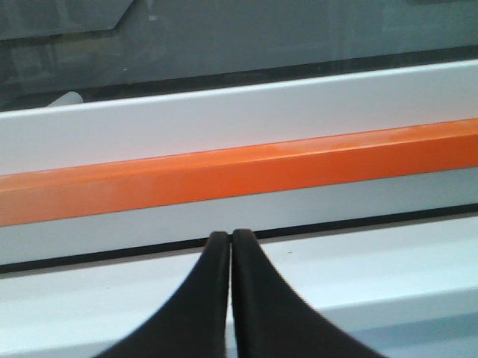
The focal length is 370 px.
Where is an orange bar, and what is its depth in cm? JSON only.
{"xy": [75, 192], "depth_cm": 20.1}
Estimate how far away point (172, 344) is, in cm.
6.0
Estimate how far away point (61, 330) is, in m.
0.200
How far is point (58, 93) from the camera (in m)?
0.881
